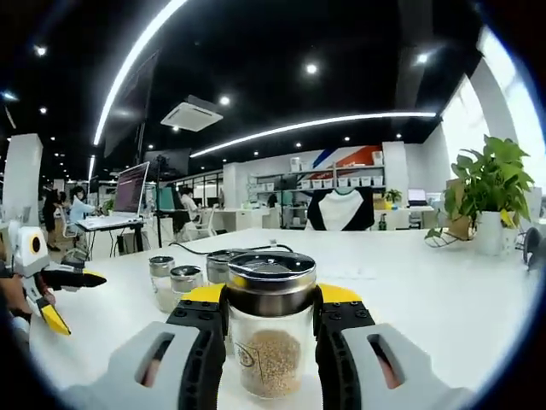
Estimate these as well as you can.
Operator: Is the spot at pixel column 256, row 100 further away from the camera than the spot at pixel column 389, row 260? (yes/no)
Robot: yes
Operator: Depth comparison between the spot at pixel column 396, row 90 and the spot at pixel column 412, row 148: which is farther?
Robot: spot at pixel column 412, row 148
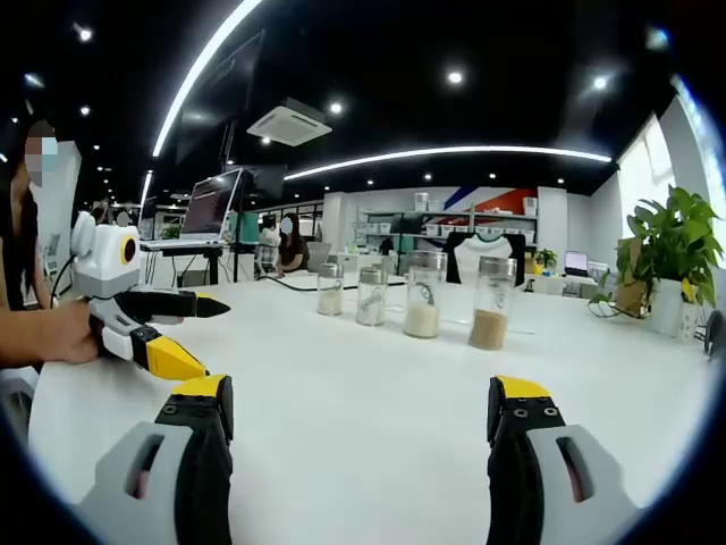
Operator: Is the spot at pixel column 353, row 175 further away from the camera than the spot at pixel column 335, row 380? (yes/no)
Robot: yes
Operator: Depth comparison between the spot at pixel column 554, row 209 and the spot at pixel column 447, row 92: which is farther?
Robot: spot at pixel column 554, row 209
